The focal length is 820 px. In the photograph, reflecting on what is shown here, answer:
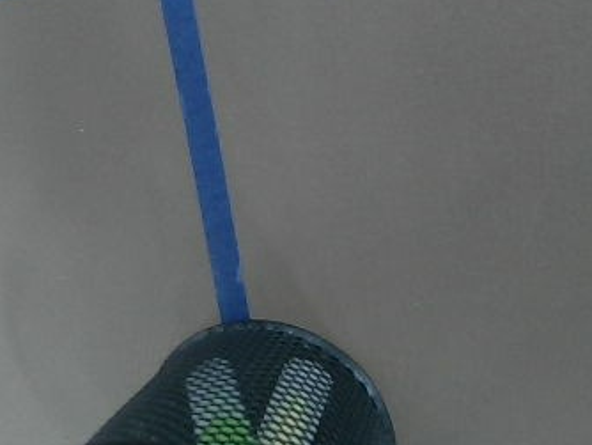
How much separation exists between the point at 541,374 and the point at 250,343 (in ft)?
0.273

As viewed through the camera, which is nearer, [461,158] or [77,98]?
[461,158]

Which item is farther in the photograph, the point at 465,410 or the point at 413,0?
the point at 465,410

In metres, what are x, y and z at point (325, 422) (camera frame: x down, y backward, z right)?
(0.052, -0.214, 0.008)

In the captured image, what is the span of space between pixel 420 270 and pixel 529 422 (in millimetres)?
54

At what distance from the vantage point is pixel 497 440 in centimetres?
24.7

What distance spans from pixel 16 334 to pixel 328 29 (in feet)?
0.482

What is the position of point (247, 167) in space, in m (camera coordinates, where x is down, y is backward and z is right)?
(-0.016, -0.246, -0.015)

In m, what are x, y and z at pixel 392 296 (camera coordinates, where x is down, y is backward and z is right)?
(0.022, -0.244, 0.028)

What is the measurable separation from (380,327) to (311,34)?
0.088m

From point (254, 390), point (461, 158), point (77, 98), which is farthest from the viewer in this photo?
point (77, 98)

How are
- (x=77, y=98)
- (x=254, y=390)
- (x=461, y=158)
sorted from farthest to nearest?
1. (x=77, y=98)
2. (x=461, y=158)
3. (x=254, y=390)

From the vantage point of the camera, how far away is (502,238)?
0.235 metres

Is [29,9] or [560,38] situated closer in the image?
[560,38]

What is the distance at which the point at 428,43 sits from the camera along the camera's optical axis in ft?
0.749

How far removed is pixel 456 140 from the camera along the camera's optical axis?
0.761 ft

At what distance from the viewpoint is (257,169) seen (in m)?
0.245

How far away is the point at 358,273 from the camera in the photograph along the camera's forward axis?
24.5cm

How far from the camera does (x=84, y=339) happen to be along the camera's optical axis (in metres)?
0.270

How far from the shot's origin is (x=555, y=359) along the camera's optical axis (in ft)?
0.781

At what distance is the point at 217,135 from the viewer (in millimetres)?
246

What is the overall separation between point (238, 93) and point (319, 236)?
4.9 centimetres

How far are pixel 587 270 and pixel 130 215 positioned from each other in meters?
0.135
